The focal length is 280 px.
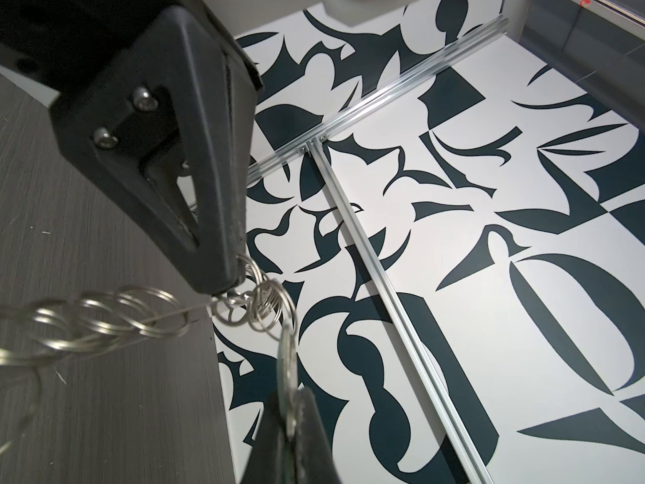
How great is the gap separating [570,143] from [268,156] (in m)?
0.68

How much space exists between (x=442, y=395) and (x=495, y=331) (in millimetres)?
146

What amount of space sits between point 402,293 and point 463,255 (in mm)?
137

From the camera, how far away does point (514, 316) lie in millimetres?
535

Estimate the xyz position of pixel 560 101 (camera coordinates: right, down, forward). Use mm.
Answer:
(495, -277, 659)

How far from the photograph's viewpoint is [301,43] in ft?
1.99

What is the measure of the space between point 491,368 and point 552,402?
8.3 cm

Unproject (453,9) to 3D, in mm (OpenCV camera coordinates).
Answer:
(299, -506, 695)

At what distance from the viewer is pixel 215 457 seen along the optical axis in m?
0.49

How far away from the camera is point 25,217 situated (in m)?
0.34

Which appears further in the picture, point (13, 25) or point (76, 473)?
point (76, 473)

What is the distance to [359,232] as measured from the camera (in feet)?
2.11

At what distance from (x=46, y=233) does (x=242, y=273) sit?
447 mm

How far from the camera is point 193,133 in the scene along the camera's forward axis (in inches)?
3.35

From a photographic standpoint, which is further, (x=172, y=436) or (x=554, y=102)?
(x=554, y=102)

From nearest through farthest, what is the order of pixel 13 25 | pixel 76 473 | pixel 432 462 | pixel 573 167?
pixel 13 25 < pixel 76 473 < pixel 432 462 < pixel 573 167

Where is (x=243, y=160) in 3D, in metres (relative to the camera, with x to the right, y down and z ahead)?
(-0.031, -0.029, 0.106)

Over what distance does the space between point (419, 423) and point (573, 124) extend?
2.064 feet

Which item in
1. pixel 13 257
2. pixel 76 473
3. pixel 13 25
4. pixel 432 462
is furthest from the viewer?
pixel 432 462

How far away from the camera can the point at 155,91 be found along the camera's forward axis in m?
0.09

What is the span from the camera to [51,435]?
274 millimetres

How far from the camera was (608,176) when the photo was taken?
0.58m

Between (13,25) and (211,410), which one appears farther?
(211,410)
